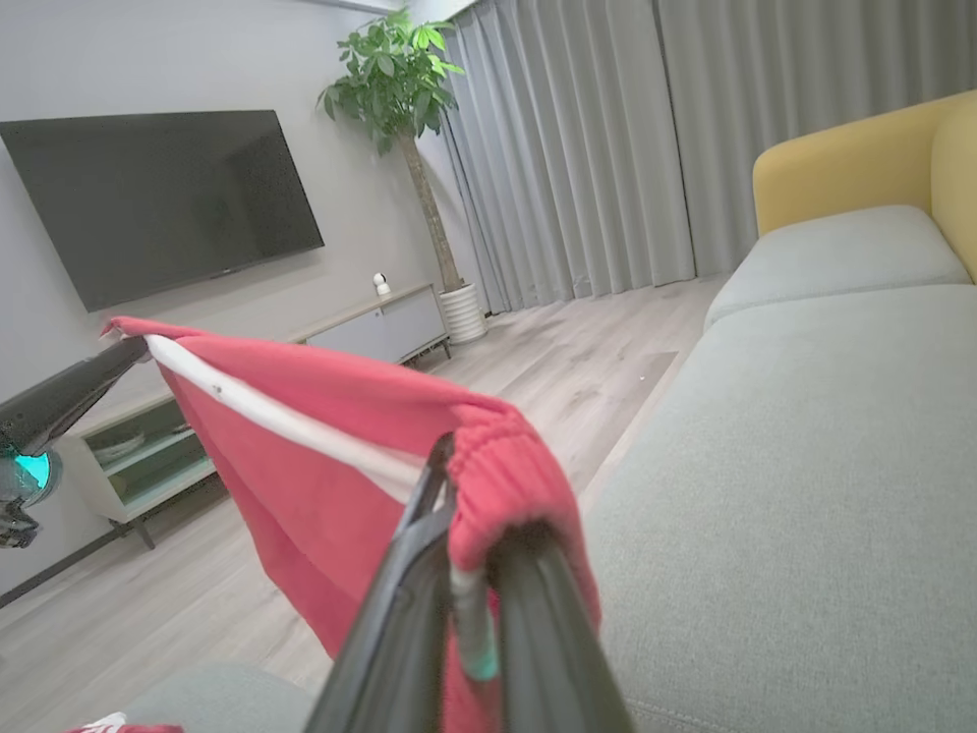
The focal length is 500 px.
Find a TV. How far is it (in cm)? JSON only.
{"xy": [154, 205], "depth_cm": 213.5}
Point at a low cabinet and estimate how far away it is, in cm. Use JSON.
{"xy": [367, 326], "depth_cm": 268.9}
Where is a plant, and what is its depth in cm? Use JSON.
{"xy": [398, 81], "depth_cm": 295.3}
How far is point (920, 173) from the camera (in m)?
1.803
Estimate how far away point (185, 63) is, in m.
2.300
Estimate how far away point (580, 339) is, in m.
2.744
